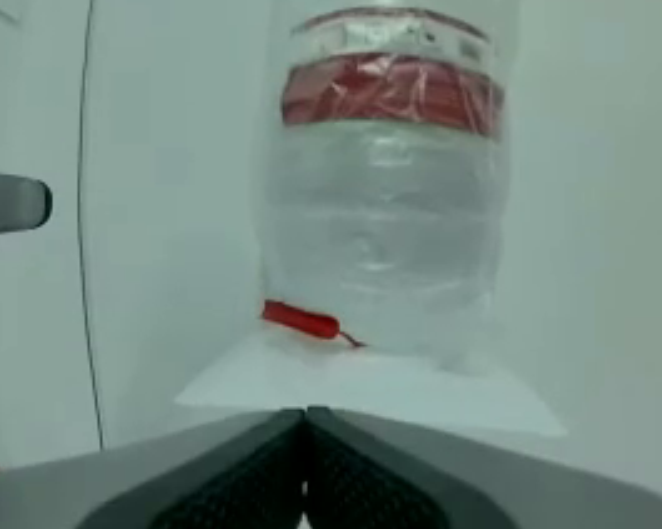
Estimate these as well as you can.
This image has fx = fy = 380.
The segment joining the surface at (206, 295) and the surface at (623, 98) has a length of 74.5 cm.
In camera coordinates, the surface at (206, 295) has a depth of 58.1 cm.
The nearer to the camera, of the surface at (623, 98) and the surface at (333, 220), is the surface at (333, 220).
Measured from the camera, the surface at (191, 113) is 56.6 cm away.
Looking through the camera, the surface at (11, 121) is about 61.1 cm away.
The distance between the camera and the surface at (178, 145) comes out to 57.2 cm.
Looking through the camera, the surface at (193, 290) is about 58.3 cm away.
